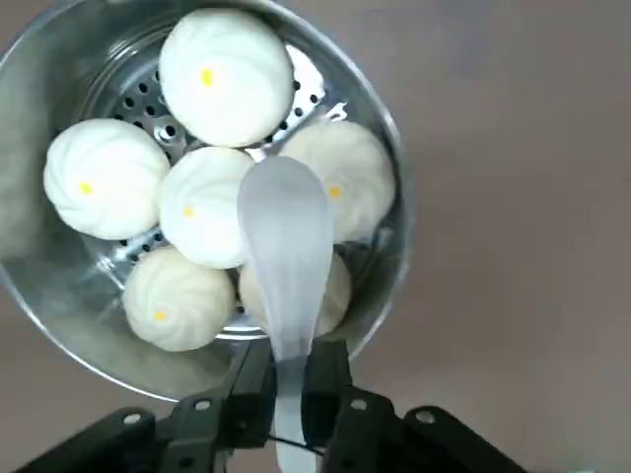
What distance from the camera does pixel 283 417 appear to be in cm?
13.6

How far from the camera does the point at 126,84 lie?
0.256 meters

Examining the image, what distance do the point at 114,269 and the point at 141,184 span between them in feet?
0.316

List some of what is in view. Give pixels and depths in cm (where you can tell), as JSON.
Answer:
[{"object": "spoon", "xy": [286, 246], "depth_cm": 14.4}, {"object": "steamer", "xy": [386, 138]}, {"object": "buns", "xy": [225, 74], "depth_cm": 20.4}]

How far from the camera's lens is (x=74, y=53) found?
0.225 meters

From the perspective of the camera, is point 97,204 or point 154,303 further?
point 154,303

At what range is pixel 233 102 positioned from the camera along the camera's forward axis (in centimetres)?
21.1

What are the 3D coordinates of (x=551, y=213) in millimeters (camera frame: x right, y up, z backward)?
(251, 29, -408)

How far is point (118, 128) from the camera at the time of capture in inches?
9.33

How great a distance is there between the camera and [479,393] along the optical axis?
0.489 metres

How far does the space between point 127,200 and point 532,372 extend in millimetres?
495

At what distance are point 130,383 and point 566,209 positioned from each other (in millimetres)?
439

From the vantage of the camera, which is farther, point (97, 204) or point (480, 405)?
point (480, 405)

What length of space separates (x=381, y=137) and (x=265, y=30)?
0.092 m

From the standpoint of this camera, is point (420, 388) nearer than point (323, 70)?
No

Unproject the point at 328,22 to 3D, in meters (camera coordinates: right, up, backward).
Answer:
(0.010, 0.205, -0.355)

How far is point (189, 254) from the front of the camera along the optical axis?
9.68 inches

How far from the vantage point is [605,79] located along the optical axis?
14.28 inches
